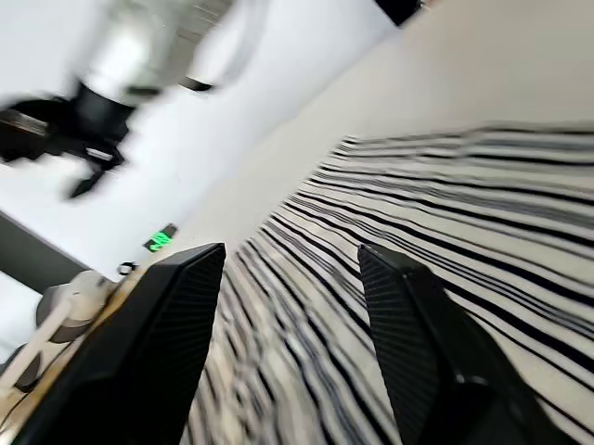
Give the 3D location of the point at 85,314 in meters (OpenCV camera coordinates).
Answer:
(-0.442, 0.160, 0.584)

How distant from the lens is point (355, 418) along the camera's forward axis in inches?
4.98

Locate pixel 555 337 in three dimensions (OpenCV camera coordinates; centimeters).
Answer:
(9.3, 3.6, 10.1)

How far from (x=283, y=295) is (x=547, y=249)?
0.549 feet

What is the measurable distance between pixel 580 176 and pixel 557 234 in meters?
0.036

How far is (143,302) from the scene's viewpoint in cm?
6.1

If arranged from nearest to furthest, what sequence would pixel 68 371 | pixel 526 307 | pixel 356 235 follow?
pixel 68 371 → pixel 526 307 → pixel 356 235

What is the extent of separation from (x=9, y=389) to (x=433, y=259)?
780 millimetres

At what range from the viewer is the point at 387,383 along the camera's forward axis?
0.254ft

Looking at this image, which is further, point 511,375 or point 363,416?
point 363,416

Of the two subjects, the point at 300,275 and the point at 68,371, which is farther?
the point at 300,275

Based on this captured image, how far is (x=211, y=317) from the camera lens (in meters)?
0.088

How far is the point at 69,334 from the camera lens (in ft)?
1.868

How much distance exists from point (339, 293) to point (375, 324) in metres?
0.102

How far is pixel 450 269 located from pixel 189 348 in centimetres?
13.2

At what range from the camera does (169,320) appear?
6.2 cm

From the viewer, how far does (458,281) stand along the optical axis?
14.0 cm

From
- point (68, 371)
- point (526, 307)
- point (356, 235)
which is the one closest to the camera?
point (68, 371)

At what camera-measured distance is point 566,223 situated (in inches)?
4.87

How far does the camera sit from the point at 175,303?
65 mm

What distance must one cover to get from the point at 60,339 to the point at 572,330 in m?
0.761

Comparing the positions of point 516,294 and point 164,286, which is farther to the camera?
point 516,294

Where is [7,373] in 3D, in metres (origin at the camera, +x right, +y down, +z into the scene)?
(-0.553, 0.258, 0.520)
